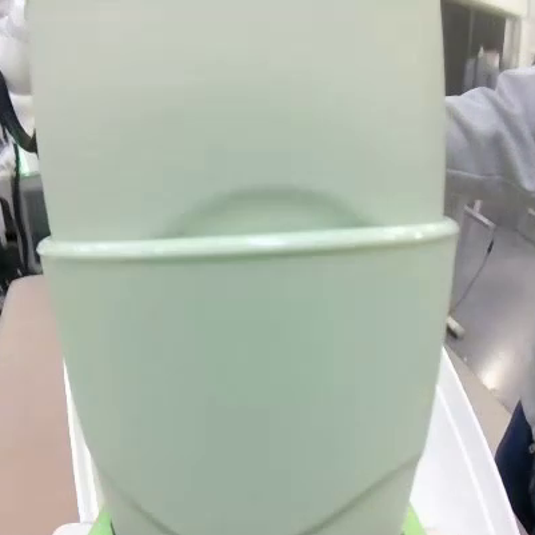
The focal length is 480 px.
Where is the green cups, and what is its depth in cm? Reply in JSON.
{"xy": [246, 319], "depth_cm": 5.6}
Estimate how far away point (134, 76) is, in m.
0.05
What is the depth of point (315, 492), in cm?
6.7
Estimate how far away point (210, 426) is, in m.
0.06
